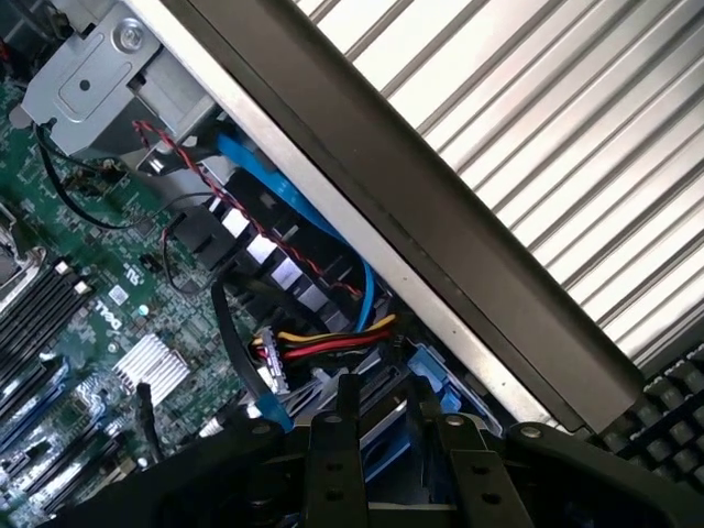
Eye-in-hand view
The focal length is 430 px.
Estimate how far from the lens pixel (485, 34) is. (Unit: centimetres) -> 32.4
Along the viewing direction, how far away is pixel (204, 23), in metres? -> 0.165
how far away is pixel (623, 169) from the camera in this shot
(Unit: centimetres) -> 32.6
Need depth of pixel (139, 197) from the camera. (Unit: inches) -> 13.0
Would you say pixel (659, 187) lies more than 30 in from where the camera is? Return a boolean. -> False
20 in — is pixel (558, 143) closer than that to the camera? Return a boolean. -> True
